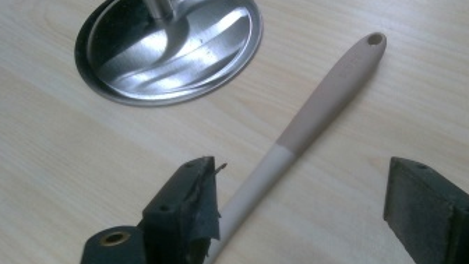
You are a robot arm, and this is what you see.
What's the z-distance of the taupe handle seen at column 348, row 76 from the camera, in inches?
8.0 inches
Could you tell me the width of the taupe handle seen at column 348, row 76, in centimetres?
2.1 centimetres
